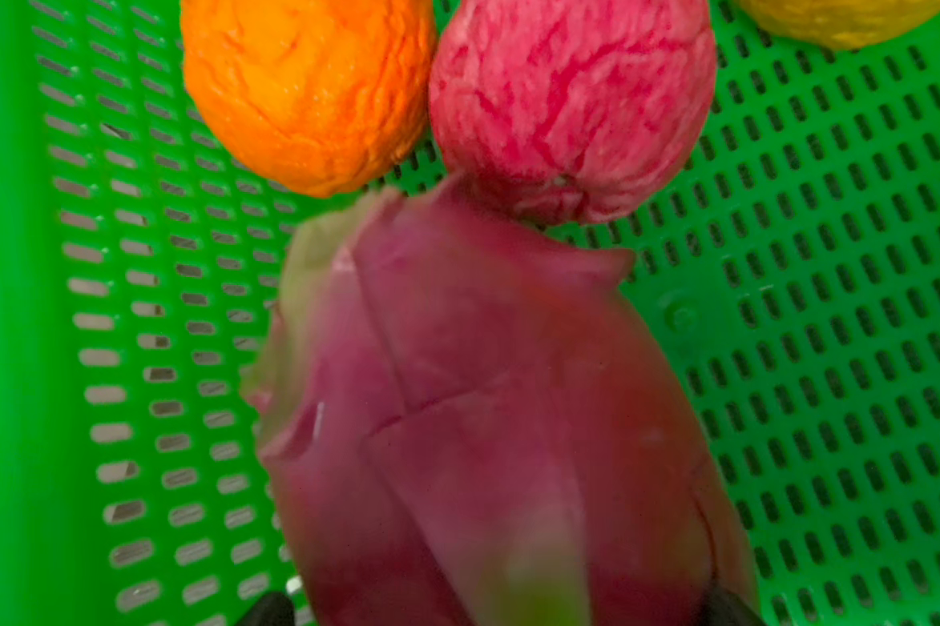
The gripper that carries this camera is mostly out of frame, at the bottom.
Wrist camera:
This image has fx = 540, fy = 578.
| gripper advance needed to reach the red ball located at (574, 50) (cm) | 6.0 |
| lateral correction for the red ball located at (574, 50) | right |
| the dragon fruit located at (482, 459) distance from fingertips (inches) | 1.5 |
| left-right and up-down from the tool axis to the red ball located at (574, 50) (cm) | 1.2 right, 8.3 up |
